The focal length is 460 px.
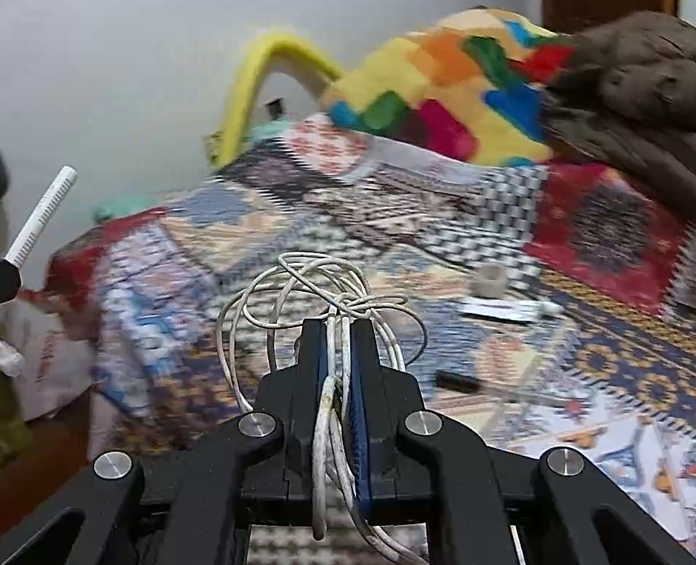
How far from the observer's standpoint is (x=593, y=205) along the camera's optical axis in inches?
20.07

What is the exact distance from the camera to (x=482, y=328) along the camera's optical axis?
1.456 feet

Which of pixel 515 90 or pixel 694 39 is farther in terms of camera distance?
pixel 515 90

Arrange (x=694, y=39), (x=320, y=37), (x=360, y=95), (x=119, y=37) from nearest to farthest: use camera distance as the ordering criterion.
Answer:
(x=694, y=39), (x=360, y=95), (x=119, y=37), (x=320, y=37)

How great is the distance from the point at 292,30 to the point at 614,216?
49.01 inches

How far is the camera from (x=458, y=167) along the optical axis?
0.687 m

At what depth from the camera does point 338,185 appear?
2.366ft

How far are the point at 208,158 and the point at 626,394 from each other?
1311mm

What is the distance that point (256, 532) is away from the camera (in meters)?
0.377

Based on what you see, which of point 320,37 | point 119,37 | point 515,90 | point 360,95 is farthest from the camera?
point 320,37

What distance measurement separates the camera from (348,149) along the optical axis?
824mm

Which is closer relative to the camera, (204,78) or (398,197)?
(398,197)

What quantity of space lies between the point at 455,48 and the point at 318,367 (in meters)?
0.852

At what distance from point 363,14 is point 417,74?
3.180 feet

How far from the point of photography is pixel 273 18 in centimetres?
126.3

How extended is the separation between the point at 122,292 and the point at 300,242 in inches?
8.94

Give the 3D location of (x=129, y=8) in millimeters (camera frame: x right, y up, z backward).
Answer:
(-579, 706, -940)

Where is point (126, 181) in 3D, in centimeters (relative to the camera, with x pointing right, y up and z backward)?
(-64.1, 28.0, -118.8)

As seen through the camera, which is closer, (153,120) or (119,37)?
(119,37)

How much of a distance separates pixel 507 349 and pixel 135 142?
3.763ft

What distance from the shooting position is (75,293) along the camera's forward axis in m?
0.574

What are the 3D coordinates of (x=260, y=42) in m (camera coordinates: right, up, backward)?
(-0.272, 0.741, -1.259)

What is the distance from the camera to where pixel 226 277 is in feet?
1.716
